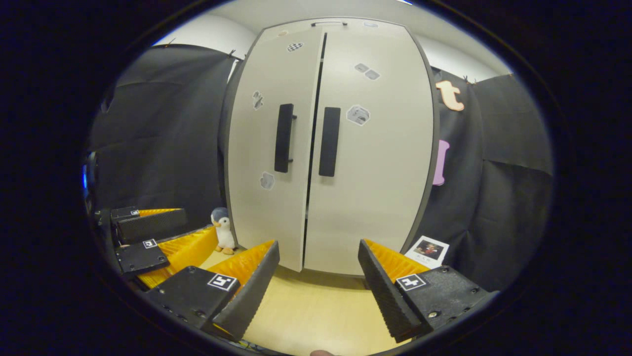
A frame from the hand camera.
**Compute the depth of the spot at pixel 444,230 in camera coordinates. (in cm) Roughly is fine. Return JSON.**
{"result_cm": 72}

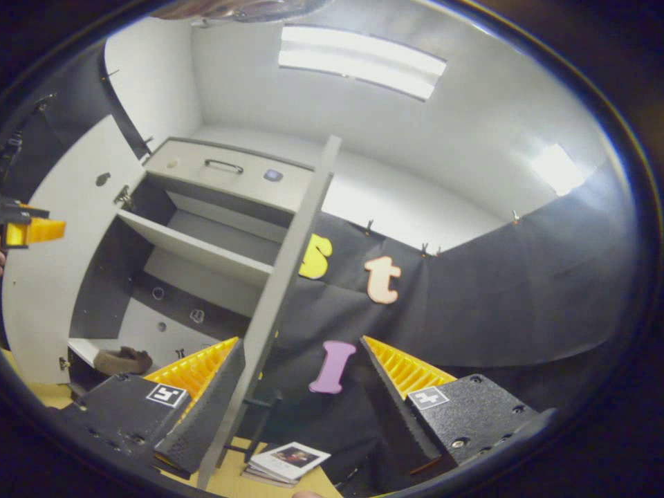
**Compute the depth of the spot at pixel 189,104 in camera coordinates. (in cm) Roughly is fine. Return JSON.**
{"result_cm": 142}

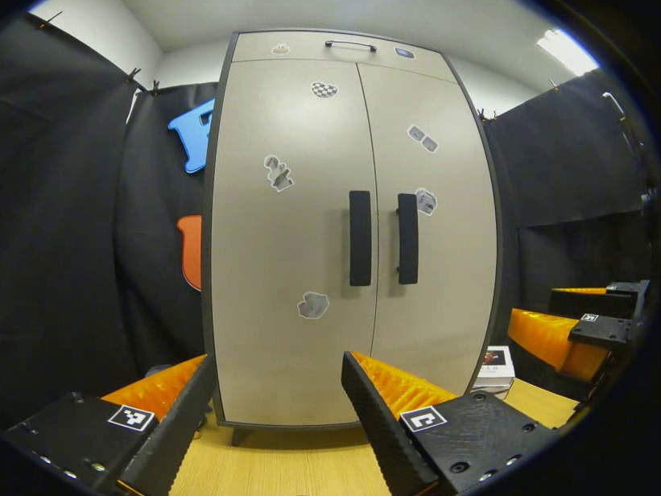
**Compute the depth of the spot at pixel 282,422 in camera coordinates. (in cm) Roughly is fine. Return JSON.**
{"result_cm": 35}

